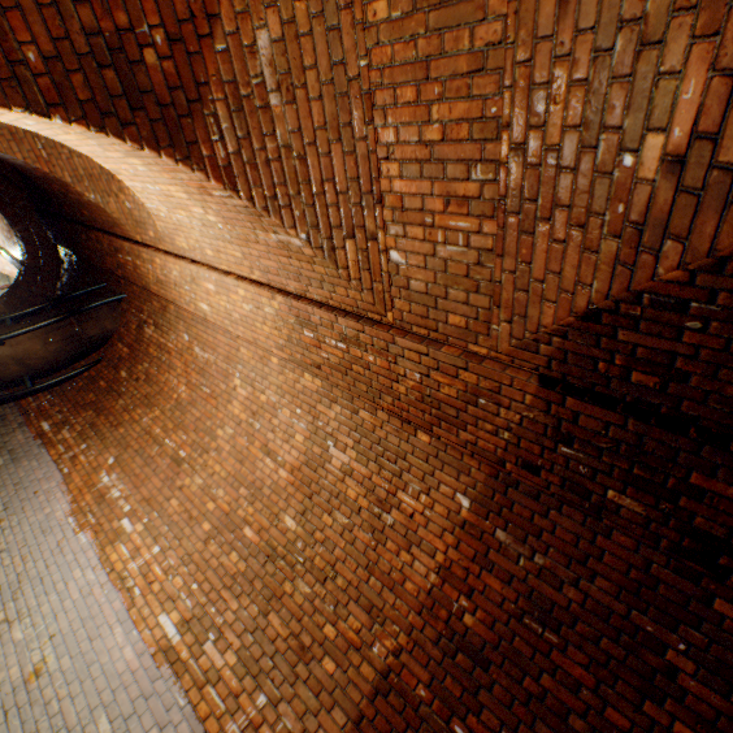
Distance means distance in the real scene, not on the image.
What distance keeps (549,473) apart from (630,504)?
46 centimetres

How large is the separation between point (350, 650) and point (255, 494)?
1.99 m

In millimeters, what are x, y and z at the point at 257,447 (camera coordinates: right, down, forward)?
(-1338, 1003, 5164)

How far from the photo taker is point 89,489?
588 centimetres

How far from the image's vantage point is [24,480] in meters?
6.24

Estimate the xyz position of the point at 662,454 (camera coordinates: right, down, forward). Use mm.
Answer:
(1487, 439, 2086)

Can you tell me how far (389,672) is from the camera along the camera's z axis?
3.43 meters

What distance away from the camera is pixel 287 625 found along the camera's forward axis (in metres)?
3.94

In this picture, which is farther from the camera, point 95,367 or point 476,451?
point 95,367

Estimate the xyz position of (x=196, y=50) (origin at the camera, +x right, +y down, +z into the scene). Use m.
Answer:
(-1.03, -1.94, 2.53)

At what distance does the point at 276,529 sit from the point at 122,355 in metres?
5.31

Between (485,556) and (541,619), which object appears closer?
(541,619)

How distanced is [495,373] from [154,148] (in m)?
2.73

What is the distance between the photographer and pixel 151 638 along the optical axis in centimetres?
412

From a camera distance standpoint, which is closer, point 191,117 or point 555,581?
point 191,117

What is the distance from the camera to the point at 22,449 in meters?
6.86

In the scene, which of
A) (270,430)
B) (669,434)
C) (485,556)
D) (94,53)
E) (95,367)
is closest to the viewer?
(669,434)

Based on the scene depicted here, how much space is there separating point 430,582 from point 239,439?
2.99 metres

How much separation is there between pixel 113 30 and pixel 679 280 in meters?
3.28

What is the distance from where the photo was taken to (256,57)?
250cm

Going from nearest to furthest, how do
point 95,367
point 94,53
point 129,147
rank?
point 94,53
point 129,147
point 95,367

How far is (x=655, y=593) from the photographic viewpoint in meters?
2.56

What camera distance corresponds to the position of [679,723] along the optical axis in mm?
2486
